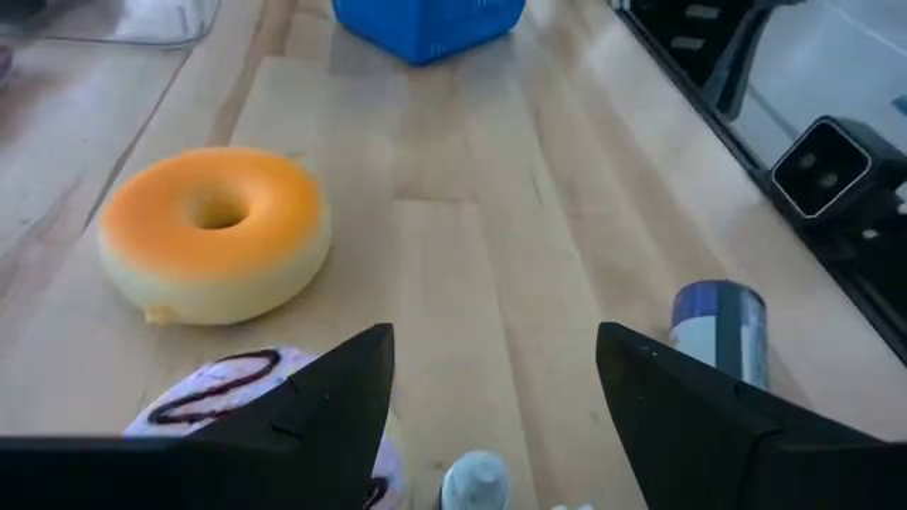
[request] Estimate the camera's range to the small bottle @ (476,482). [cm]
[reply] About 10.6 centimeters
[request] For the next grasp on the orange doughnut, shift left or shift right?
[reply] Left
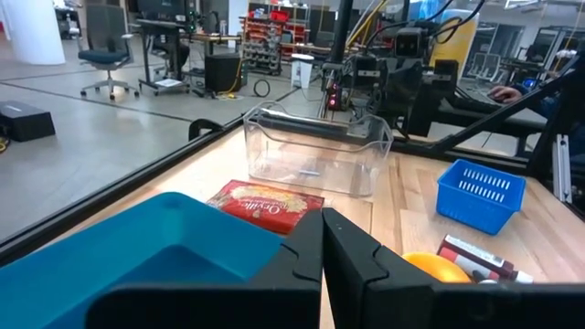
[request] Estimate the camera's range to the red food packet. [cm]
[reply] About 41.3 centimeters
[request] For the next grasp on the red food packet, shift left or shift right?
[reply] Left
